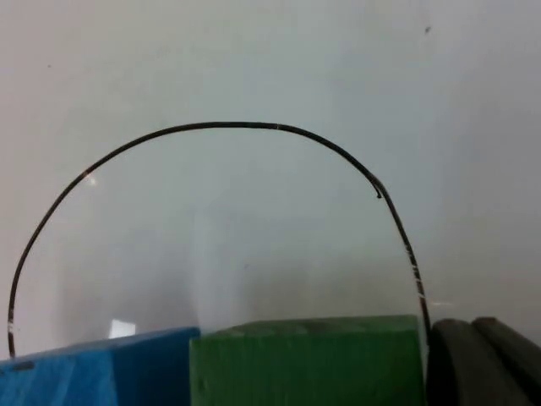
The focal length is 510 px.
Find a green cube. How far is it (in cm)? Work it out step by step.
Location: (352, 359)
Opposite edges: (190, 360), (420, 360)
Apparent size = 420 - 190 = 230 px
True size ≈ 4.6 cm
Distance from the camera = focal length × true size / apparent size = 510 × 4.6 / 230 = 10.2 cm
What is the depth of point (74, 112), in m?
0.192
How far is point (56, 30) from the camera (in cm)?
19.9
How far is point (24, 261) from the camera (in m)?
0.189
